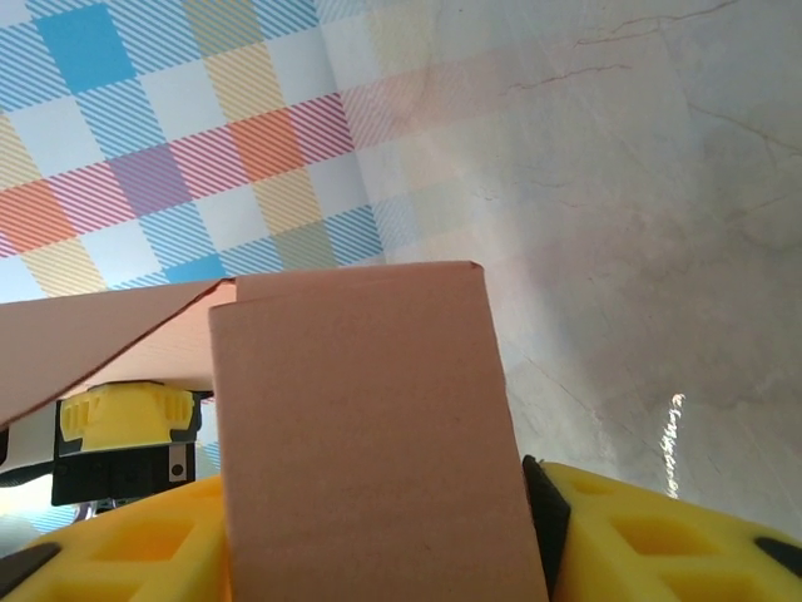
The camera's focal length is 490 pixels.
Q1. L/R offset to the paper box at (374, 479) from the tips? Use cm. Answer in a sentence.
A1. Centering the tool tip on the paper box calls for a sideways translation of 0.4 centimeters left.

